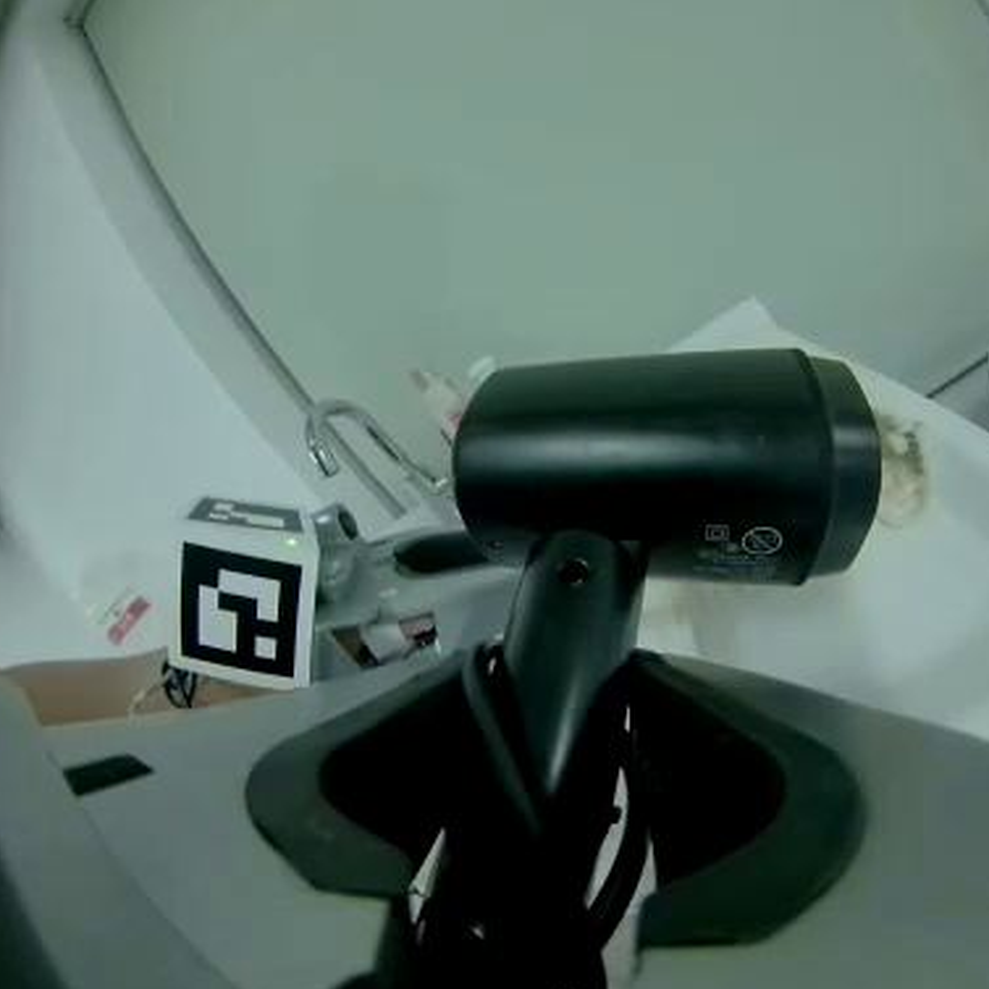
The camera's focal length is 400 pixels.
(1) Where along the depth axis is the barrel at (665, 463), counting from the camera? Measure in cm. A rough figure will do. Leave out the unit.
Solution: 10
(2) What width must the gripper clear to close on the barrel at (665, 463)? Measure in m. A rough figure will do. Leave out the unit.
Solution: 0.06
